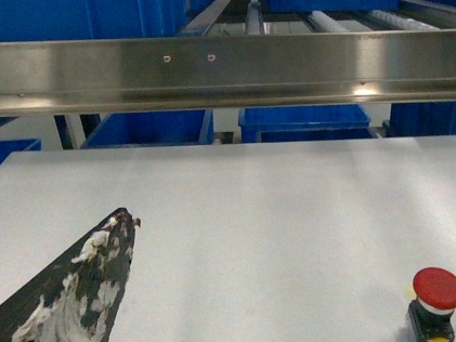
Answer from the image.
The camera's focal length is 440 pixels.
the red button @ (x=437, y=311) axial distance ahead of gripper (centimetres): 13.3
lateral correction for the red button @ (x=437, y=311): right
